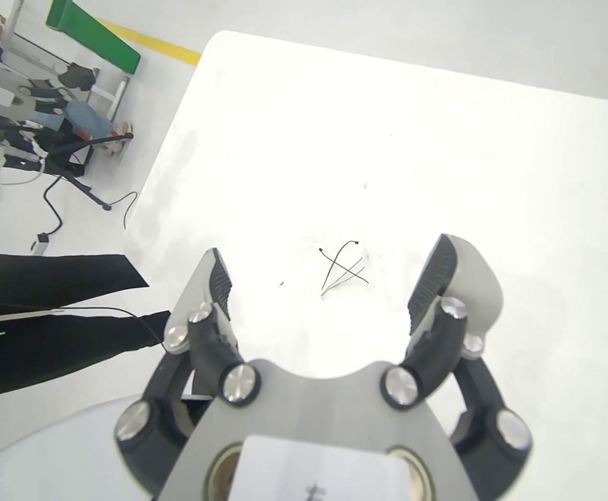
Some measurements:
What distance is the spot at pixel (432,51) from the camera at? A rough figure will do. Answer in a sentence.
In this image, the depth of the spot at pixel (432,51) is roughly 38 inches.
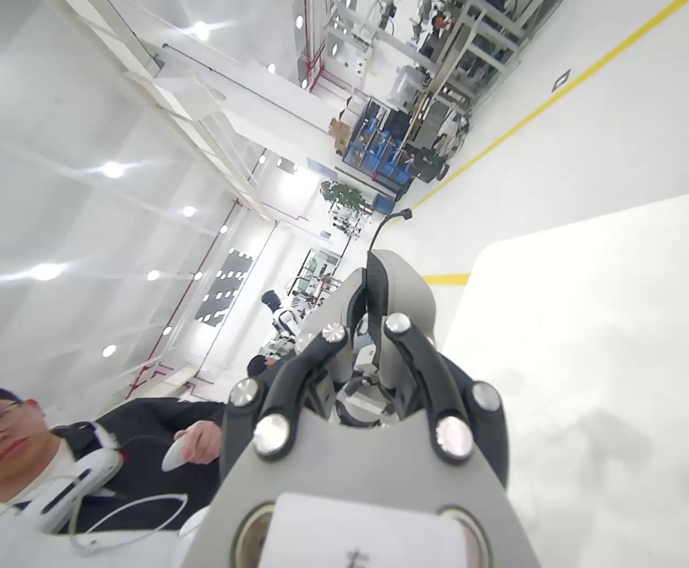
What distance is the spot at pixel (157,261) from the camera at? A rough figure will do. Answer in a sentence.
In this image, the depth of the spot at pixel (157,261) is roughly 207 inches.
